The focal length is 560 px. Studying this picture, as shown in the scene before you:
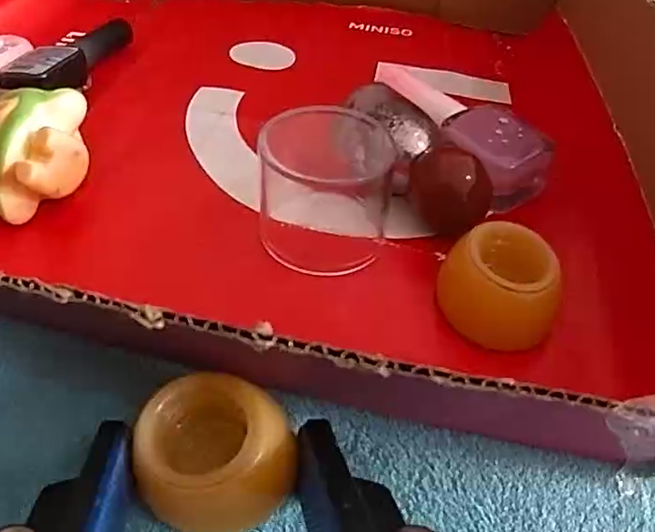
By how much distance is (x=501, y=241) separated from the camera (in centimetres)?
15.1

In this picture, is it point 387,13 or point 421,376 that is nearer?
point 421,376

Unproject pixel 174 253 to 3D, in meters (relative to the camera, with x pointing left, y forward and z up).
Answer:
(0.046, 0.165, 0.004)

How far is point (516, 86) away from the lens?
25.7cm

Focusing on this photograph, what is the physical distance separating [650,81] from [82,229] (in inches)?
7.68

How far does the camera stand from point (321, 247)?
0.169m

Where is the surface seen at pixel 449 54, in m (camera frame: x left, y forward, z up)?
(-0.068, 0.278, 0.112)

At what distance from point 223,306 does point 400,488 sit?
0.225 ft

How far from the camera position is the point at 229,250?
0.168 meters

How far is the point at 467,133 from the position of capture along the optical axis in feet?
0.605

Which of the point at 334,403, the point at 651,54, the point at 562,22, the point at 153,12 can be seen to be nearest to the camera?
the point at 334,403

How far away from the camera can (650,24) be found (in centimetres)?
15.2

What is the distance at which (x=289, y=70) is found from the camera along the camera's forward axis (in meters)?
0.252

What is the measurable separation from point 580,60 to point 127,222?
212 millimetres

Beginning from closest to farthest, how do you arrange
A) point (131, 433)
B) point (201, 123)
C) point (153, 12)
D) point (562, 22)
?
1. point (131, 433)
2. point (201, 123)
3. point (562, 22)
4. point (153, 12)

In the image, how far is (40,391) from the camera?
13.0 centimetres

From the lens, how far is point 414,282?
0.164 meters

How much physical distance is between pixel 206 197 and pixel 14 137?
67 millimetres

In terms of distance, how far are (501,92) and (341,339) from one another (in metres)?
0.169

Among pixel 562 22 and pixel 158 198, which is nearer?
pixel 158 198

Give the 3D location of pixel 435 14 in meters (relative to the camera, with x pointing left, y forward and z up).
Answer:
(-0.069, 0.302, 0.146)

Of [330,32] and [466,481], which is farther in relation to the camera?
[330,32]

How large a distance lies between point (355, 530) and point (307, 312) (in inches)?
3.02
